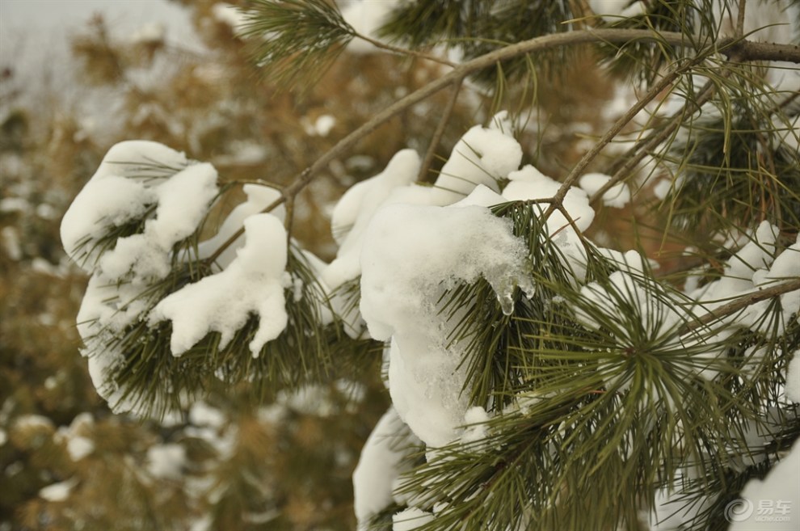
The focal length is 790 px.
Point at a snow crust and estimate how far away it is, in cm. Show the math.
Location: (414, 293)
Opposite edges: (415, 434), (443, 208)
Size in pixels = √((443 - 415)² + (434 - 208)²) = 228 px
Physical size ≈ 12.3 cm
Depth = focal length × physical size / size in pixels = 790 × 12.3 / 228 = 42.6 cm
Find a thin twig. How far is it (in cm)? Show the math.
Location: (617, 131)
Opposite edges: (545, 217), (698, 56)
Size in pixels = √((698 - 545)² + (217 - 56)²) = 222 px
Physical size ≈ 12.4 cm
Depth = focal length × physical size / size in pixels = 790 × 12.4 / 222 = 44.1 cm
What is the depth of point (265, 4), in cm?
65.5
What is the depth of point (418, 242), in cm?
41.6
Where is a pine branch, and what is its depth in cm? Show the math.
Location: (470, 69)
Opposite edges: (220, 251), (781, 45)
Size in pixels = √((781 - 220)² + (251 - 45)²) = 598 px
Physical size ≈ 44.6 cm
Depth = focal length × physical size / size in pixels = 790 × 44.6 / 598 = 58.9 cm
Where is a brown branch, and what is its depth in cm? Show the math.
Location: (654, 141)
Opposite edges: (589, 202), (712, 84)
Size in pixels = √((712 - 589)² + (202 - 84)²) = 170 px
Physical size ≈ 11.2 cm
Depth = focal length × physical size / size in pixels = 790 × 11.2 / 170 = 52.0 cm
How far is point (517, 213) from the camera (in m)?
0.451
